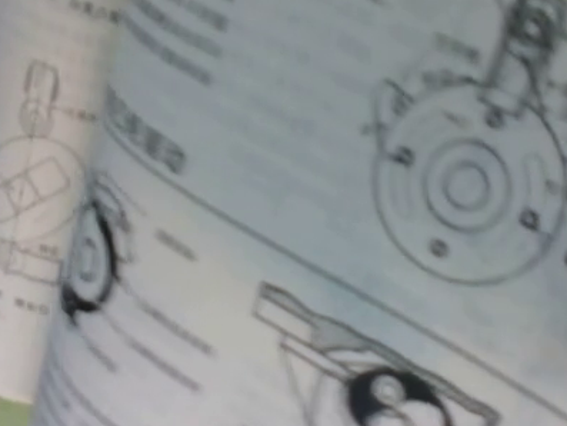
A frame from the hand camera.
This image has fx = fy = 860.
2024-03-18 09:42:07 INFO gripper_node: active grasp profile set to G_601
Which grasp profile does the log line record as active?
G_601

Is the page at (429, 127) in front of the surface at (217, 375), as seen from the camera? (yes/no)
yes

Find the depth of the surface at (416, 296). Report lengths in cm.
Depth: 14.7 cm.

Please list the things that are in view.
An open book, pages, text, line drawings

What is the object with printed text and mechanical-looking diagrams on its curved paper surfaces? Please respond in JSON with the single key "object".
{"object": "book"}

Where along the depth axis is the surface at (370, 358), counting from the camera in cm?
15.4 cm or so.

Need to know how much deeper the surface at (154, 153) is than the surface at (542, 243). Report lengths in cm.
Just about 4.8 cm.

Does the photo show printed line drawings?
Yes, the photo shows printed line drawings.

